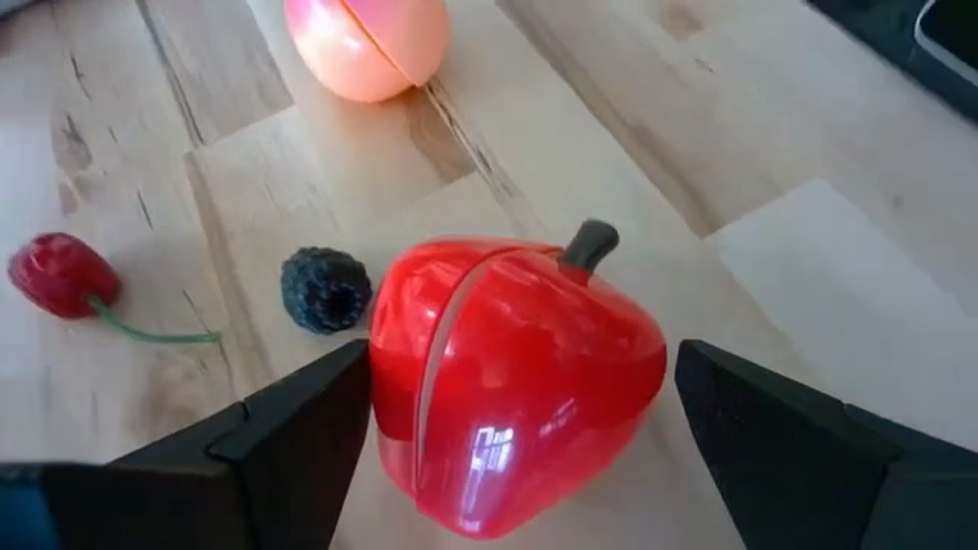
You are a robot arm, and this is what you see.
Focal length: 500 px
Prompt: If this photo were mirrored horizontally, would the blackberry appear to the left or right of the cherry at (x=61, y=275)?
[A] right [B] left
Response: B

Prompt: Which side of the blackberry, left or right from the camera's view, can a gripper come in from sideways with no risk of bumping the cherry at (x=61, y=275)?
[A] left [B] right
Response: B

